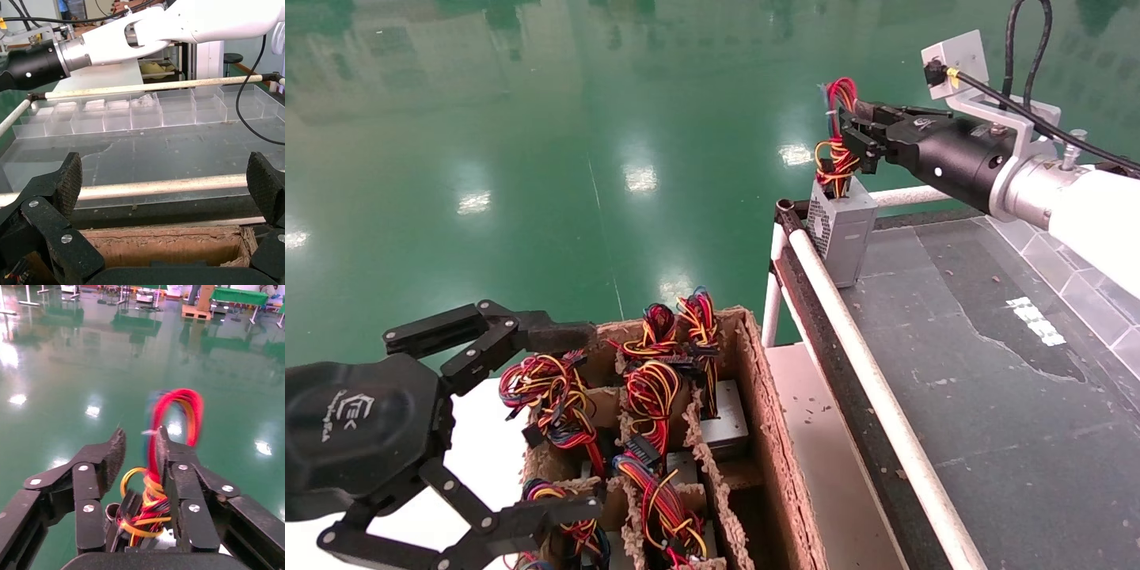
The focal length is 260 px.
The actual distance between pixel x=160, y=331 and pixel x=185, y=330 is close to 0.53 m.
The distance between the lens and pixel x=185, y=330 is 4.86 m.
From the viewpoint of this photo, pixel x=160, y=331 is 4.64 m away.
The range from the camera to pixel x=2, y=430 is 1.90 m.
